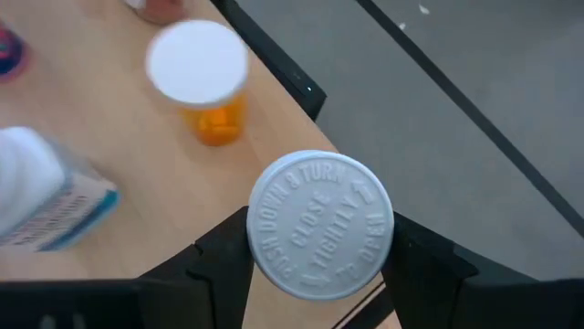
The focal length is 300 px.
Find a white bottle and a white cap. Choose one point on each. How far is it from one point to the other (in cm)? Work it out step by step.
White bottle: at (57, 197), depth ≈ 12.4 cm
White cap: at (321, 211), depth ≈ 8.9 cm
Gap across the image ≈ 10.7 cm
Depth gap = 12.4 - 8.9 = 3.5 cm
Distance = √(gap across the image² + depth gap²) = √(10.7² + 3.5²) = 11.3 cm
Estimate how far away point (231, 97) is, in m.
0.14
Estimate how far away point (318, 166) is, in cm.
8.9
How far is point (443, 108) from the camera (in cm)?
131.3
